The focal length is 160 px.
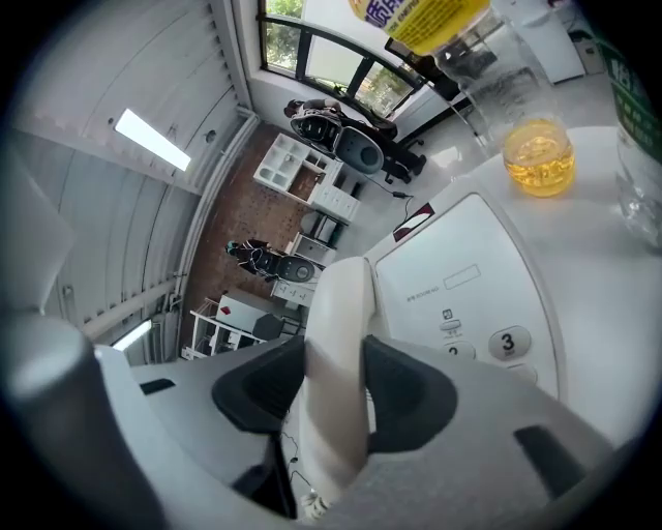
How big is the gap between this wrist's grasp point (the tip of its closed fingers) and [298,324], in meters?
2.71

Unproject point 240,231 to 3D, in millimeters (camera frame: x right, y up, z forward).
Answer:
(-1821, 568, 2792)

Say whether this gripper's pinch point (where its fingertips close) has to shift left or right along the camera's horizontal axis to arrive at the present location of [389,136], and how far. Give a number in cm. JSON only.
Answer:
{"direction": "right", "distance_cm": 63.9}

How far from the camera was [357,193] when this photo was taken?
3.11 metres

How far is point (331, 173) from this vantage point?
2470 mm

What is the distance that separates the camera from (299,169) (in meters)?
2.68

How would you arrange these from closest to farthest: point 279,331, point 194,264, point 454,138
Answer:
point 454,138 < point 279,331 < point 194,264

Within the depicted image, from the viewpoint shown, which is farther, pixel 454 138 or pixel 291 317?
pixel 291 317

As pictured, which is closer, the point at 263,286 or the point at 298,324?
the point at 298,324

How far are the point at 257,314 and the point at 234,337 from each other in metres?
0.70

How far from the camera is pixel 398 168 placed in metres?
1.48

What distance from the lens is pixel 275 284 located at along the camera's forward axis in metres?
2.61

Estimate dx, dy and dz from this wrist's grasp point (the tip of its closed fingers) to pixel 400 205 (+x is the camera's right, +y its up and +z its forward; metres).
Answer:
(0.729, 0.631, 1.414)

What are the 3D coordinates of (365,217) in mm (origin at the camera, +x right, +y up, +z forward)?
(485, 619, 2212)

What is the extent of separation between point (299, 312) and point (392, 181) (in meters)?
3.00

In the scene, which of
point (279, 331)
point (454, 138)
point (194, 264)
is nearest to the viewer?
point (454, 138)

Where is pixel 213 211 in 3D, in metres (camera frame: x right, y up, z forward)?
(-2.363, 0.961, 2.581)

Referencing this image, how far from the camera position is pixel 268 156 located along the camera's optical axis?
2445 millimetres

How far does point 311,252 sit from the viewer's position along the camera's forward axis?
3.08 metres

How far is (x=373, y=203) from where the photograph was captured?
2164 mm

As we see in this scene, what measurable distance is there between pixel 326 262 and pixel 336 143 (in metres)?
1.94

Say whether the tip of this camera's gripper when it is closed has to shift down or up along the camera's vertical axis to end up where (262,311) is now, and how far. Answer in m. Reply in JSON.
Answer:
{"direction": "down", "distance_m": 0.853}

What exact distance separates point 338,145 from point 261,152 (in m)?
2.33

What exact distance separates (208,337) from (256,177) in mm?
3633

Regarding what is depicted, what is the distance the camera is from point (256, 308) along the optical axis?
250.9 cm

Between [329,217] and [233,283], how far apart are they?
2368 mm

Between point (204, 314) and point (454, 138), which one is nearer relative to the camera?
point (454, 138)
